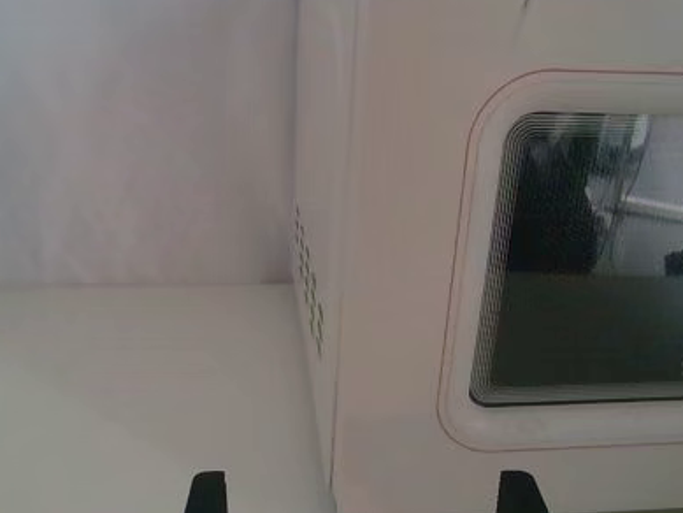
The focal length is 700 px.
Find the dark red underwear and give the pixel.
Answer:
The camera can't see the dark red underwear from here.
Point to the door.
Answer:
(669, 271)
